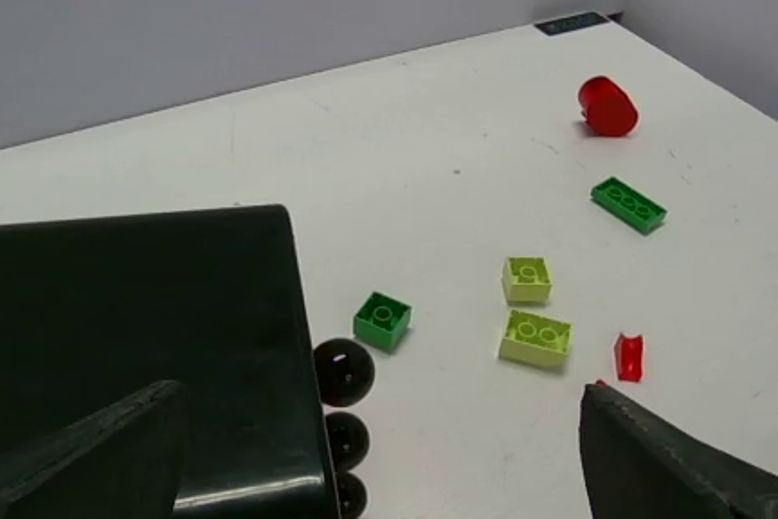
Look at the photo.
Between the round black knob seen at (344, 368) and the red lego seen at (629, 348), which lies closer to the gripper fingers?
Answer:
the round black knob
